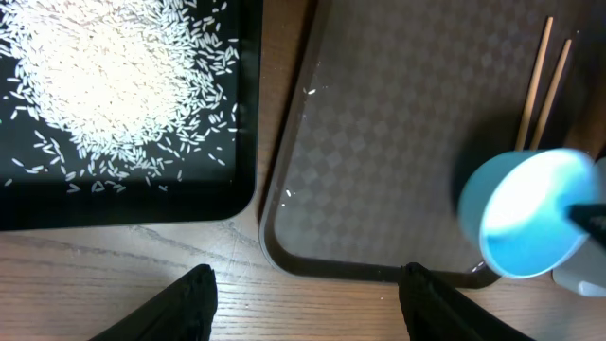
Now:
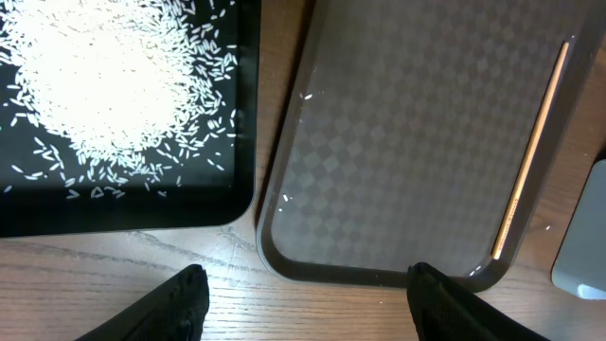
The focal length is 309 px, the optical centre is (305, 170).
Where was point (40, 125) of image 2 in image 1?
[40, 118]
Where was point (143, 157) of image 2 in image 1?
[144, 151]
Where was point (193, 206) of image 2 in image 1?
[194, 201]
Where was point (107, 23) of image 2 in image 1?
[107, 15]
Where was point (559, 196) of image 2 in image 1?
hidden
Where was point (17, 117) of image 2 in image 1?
[17, 111]
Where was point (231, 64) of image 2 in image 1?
[232, 58]
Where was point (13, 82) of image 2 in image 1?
[13, 75]
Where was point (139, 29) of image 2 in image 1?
[140, 22]
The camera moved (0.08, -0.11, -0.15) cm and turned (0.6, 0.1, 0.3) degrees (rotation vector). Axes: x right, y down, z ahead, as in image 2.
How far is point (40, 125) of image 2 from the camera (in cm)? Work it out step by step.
Same point in image 1: (40, 118)
Lens distortion: small
With the camera's turn undone = (40, 118) rotated by (-0.6, -0.1, -0.3) degrees = (39, 123)
Parallax in y = 123 - 125 = -2 px, too small to triangulate
Depth ≈ 19.8 cm
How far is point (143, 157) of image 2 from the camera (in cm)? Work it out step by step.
Same point in image 1: (144, 151)
Lens distortion: small
With the camera's turn undone = (144, 151) rotated by (-0.6, -0.1, -0.3) degrees = (143, 155)
Parallax in y = 155 - 157 = -2 px, too small to triangulate
Depth ≈ 22.1 cm
